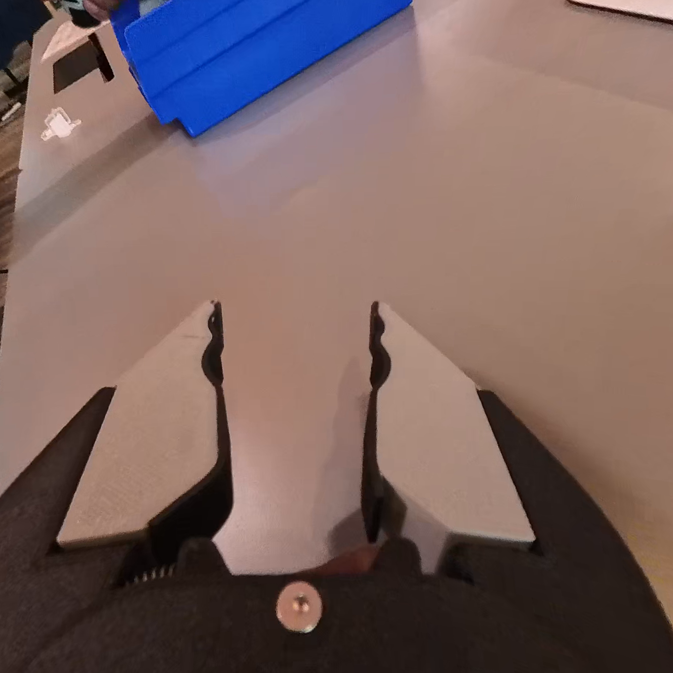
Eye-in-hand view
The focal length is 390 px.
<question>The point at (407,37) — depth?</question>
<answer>37 centimetres.</answer>
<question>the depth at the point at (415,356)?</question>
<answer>11 centimetres.</answer>
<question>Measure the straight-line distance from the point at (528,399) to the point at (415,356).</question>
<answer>9 centimetres.</answer>
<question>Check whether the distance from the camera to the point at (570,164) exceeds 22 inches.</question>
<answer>No.</answer>
